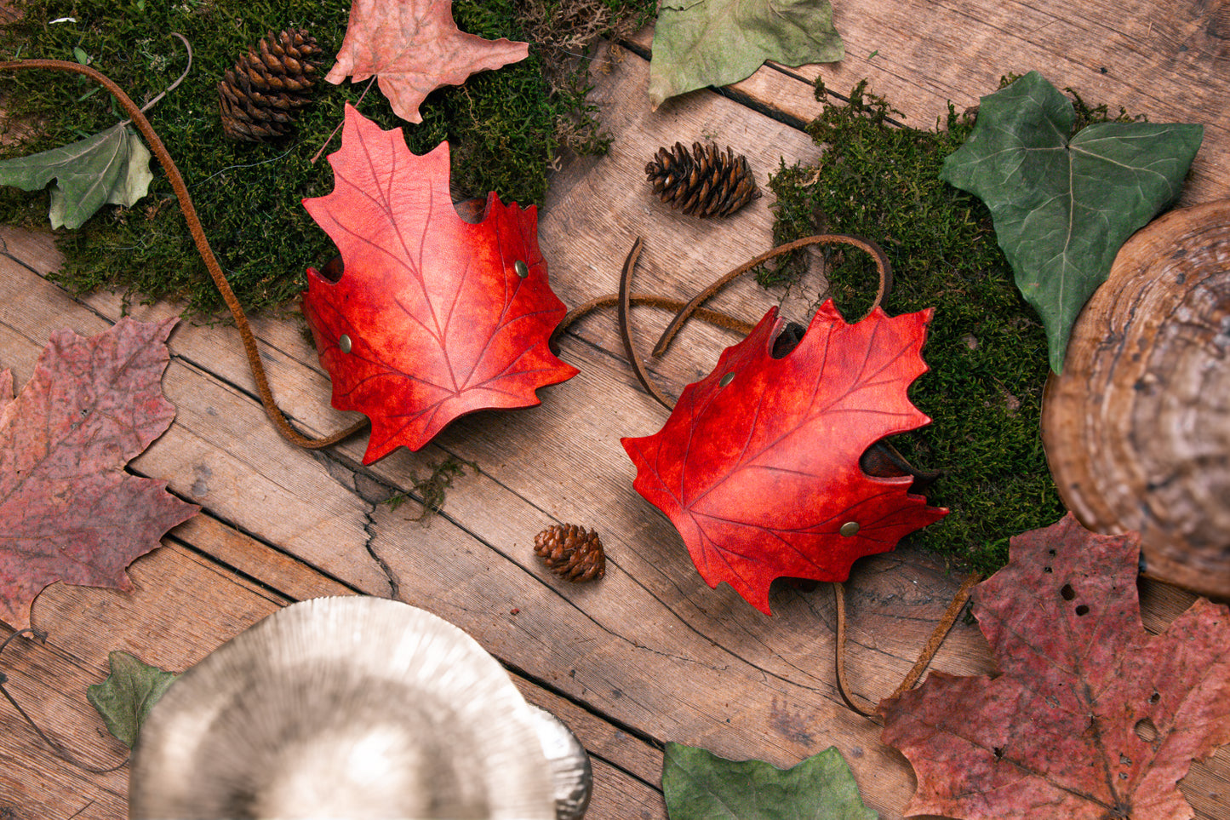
(1) The pine cone at pixel x=702, y=180 — how long is it?
a. 3.8 cm b. 5.5 cm c. 8.0 cm
Solution: a. 3.8 cm
(2) Hey, how wide's the dark green ivy leaf at pixel x=1066, y=192?
a. 3.5 cm b. 7.3 cm
Solution: b. 7.3 cm
(3) I'd like to know the width of the pine cone at pixel x=702, y=180.
a. 1.1 cm b. 0.5 cm c. 5.3 cm d. 2.4 cm
Solution: d. 2.4 cm
